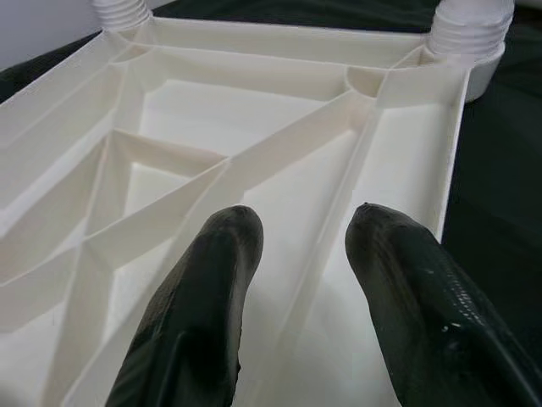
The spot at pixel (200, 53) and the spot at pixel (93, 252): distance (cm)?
16.9 centimetres
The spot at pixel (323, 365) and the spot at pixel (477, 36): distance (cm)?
20.9 centimetres
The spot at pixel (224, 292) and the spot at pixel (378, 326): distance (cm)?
3.8 centimetres
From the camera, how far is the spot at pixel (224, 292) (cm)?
6.4 centimetres
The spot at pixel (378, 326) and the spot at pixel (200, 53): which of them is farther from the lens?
the spot at pixel (200, 53)
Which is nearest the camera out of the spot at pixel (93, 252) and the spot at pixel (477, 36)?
the spot at pixel (93, 252)
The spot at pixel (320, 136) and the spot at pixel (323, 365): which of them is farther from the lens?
the spot at pixel (320, 136)
